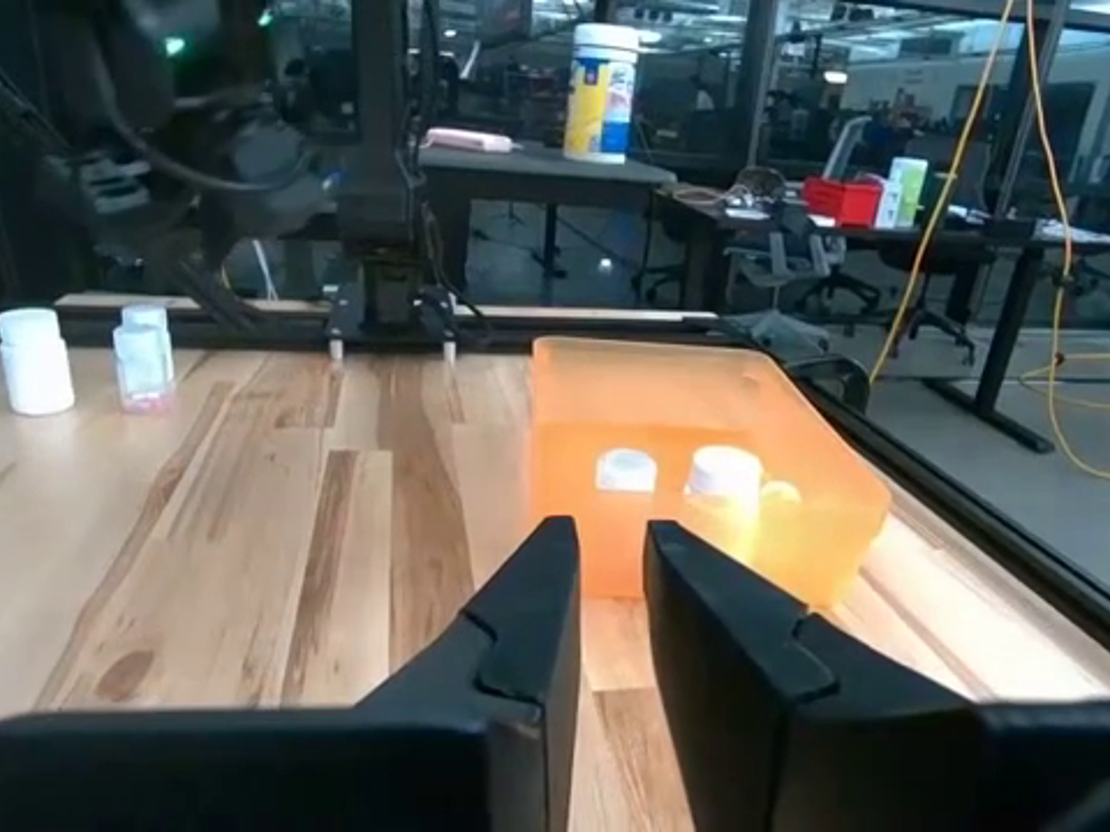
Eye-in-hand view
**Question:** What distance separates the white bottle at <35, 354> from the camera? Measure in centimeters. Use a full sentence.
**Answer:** Along the camera's viewing axis, the white bottle at <35, 354> is 53.3 centimeters out.

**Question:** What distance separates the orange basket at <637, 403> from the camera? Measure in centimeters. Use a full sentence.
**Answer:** Along the camera's viewing axis, the orange basket at <637, 403> is 61.7 centimeters out.

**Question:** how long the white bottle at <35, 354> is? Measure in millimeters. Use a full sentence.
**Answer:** The longest measurement of the white bottle at <35, 354> is around 78 millimeters.

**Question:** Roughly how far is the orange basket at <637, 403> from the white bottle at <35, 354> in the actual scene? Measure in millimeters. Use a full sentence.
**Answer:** Measured point to point, the orange basket at <637, 403> and the white bottle at <35, 354> are 450 millimeters apart.

